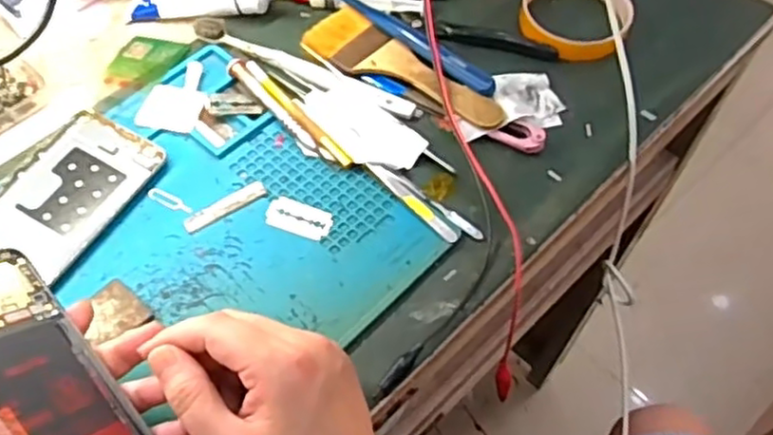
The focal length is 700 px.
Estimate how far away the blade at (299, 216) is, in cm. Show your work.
Edge pixels: (267, 208), (330, 230)
True size across the line of sight: about 4.3 cm
Size in pixels = sqrt((330 - 267)^2 + (230 - 208)^2) = 67 px
Distance = focal length * true size / size in pixels = 700 * 4.3 / 67 = 44.9 cm
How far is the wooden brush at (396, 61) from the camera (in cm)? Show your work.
Edge pixels: (318, 21), (488, 129)
True size across the line of sight: about 14.6 cm
Size in pixels = sqrt((488 - 318)^2 + (129 - 21)^2) = 201 px
Distance = focal length * true size / size in pixels = 700 * 14.6 / 201 = 50.8 cm
